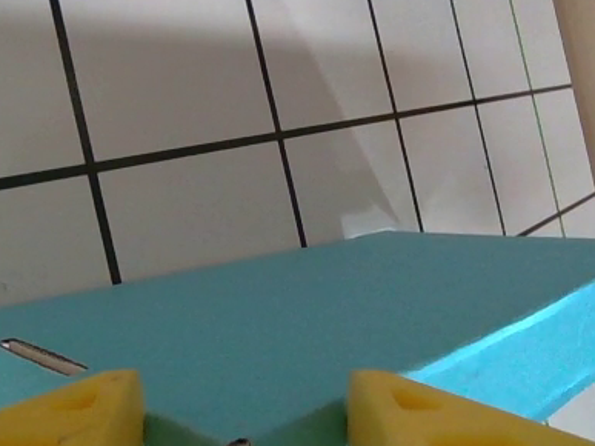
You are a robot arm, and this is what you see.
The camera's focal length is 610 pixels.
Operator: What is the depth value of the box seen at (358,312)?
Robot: 15.2 centimetres
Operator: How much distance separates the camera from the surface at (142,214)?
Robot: 22.5 centimetres
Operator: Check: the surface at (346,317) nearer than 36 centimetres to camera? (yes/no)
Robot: yes
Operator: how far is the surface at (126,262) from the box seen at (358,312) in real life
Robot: 10.1 centimetres
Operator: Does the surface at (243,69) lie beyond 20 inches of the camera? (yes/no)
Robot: no
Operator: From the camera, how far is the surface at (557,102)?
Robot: 53.9 centimetres
